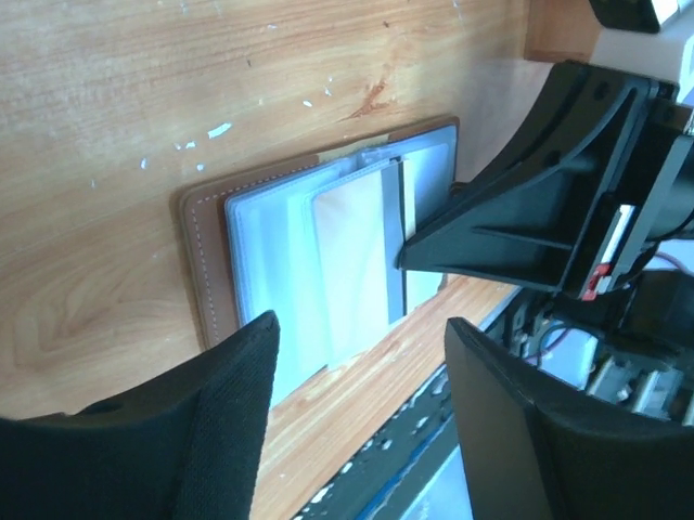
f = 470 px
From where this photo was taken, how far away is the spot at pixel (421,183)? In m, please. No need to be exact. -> 0.23 m
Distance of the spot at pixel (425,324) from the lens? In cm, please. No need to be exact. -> 30 cm
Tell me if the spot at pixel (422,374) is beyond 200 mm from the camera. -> Yep
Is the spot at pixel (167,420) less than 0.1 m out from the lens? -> Yep
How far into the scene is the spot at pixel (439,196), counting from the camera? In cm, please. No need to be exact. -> 24 cm
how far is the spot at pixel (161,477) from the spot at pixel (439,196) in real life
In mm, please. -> 200 mm
